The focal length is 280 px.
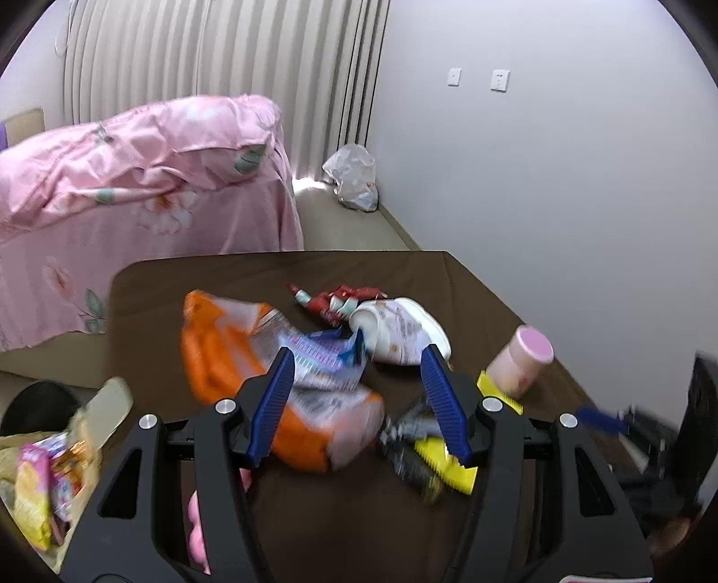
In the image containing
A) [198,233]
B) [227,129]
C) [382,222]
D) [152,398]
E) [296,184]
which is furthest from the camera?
[296,184]

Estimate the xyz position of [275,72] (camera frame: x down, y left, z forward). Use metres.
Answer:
(-1.552, 0.582, 1.500)

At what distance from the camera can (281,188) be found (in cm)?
41.8

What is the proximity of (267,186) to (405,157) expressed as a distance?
1295mm

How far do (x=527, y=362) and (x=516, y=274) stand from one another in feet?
2.376

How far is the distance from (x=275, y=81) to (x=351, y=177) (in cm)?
99.0

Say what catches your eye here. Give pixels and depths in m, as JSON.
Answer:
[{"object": "blurred orange-and-white snack bag", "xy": [215, 354], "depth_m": 0.149}, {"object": "pink floral quilt", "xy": [134, 179], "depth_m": 0.284}]

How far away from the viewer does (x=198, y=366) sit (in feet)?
0.446

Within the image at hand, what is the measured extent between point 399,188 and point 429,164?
34.5cm

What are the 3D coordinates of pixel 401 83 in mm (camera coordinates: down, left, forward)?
(-1255, -285, 1357)

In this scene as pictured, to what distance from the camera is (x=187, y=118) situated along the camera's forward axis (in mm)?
278

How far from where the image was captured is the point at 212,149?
28.6cm

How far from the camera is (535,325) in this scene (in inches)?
29.65

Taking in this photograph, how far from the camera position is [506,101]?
0.695 metres

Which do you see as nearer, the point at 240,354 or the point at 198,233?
the point at 240,354

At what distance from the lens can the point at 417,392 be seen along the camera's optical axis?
238 mm

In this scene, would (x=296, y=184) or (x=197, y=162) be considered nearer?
(x=197, y=162)

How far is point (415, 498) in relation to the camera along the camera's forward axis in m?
0.154
